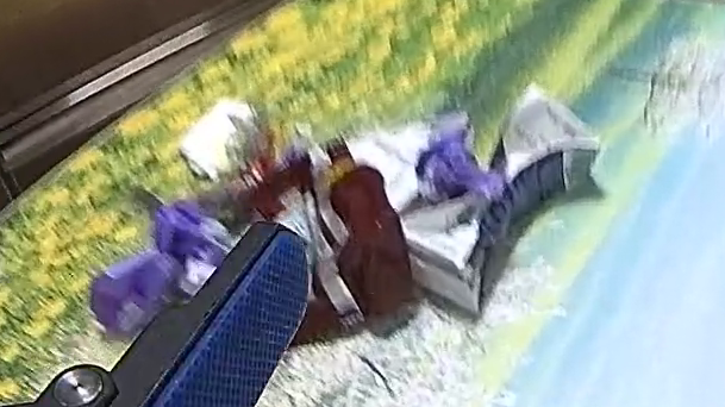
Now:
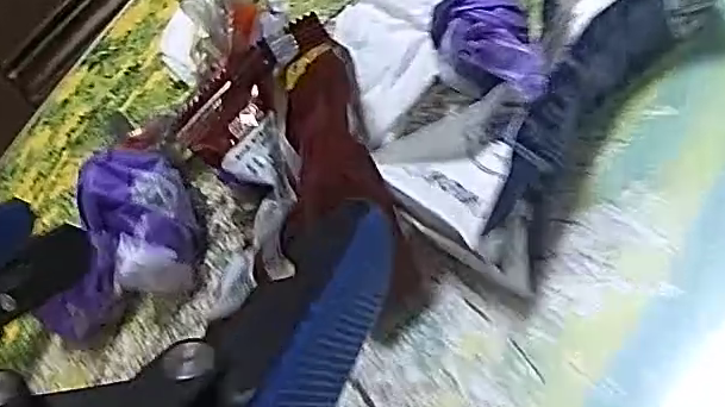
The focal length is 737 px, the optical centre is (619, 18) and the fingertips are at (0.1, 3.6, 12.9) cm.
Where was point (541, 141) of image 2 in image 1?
[492, 226]
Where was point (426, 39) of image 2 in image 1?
[410, 168]
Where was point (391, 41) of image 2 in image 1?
[388, 165]
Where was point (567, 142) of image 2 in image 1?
[504, 231]
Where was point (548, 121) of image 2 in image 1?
[496, 217]
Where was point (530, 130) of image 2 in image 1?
[487, 219]
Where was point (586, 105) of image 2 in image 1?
[514, 214]
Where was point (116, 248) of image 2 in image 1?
[181, 269]
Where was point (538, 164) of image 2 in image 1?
[490, 238]
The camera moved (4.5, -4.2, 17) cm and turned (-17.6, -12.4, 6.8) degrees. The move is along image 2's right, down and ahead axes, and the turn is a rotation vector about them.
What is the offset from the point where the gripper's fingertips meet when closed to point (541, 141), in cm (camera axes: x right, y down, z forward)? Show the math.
Same point in image 1: (492, 226)
Lens distortion: too large to triangulate
Depth ≈ 21.2 cm
Right of the camera = (x - centre x) * depth / focal length = (541 - 619) * 21.2 / 737 = -2.2 cm
Down from the camera = (y - centre y) * depth / focal length = (141 - 18) * 21.2 / 737 = 3.5 cm
From the fingertips = (right, down, depth) - fingertips = (-2.2, 3.5, 21.2) - (0.1, 3.6, 12.9) = (-2.3, -0.1, 8.3) cm
Is that point where the fingertips would close? no
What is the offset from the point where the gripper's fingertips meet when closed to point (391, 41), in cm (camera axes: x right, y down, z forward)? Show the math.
Same point in image 1: (388, 165)
Lens distortion: small
Corrected for the turn = (388, 165) rotated by (17.6, 12.4, -6.8) degrees = (562, -50)
Shift in x = 562 - 391 = 171 px
Pixels from centre = 562 - 619 = -57 px
Depth = (focal length * move right - pixels from centre * move ahead) / shift = (737 * 4.5 - (-57) * 17) / 171 = (3316.5 - (-969)) / 171 = 4285.5 / 171 = 25.1 cm
Right of the camera ≈ -8.1 cm
Down from the camera ≈ 0.8 cm
From the fingertips = (right, down, depth) - fingertips = (-8.1, 0.8, 25.1) - (0.1, 3.6, 12.9) = (-8.2, -2.8, 12.2) cm
Is that point where the fingertips would close? no
